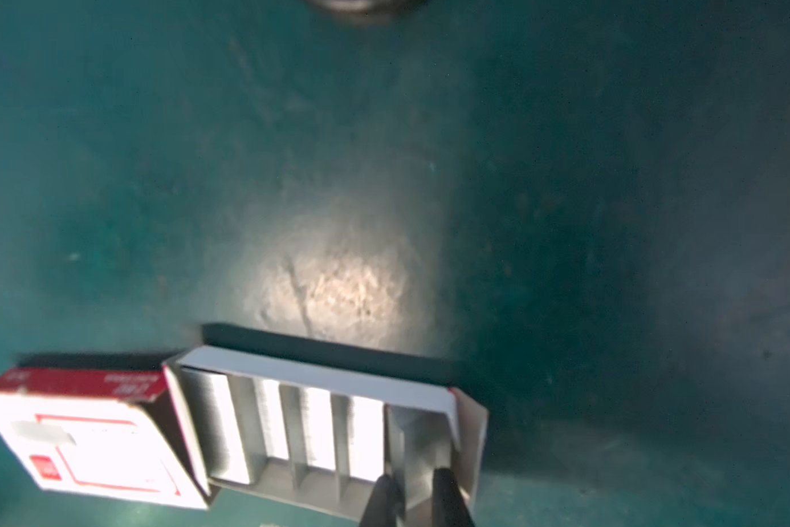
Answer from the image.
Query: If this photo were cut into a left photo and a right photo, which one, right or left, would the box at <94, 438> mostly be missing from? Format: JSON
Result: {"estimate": "right"}
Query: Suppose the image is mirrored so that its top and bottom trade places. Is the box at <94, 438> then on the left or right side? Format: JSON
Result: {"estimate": "left"}
